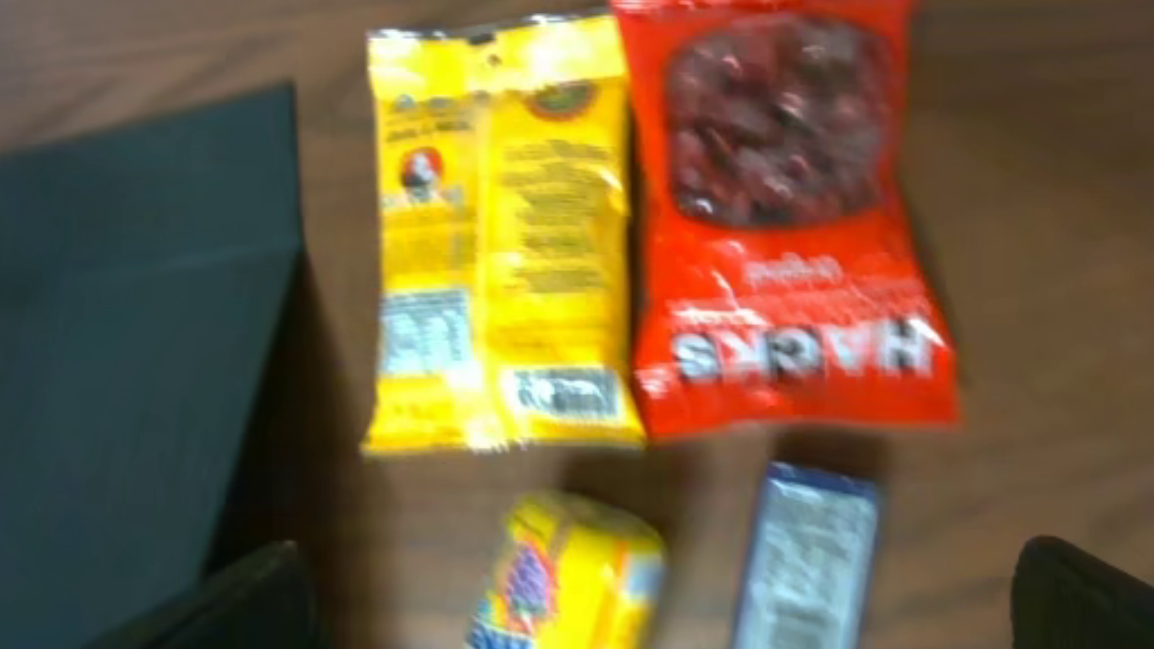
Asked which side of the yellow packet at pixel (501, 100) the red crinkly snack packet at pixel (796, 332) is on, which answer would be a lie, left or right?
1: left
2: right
1

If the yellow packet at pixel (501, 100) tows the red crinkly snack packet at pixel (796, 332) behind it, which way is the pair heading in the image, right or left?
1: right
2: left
2

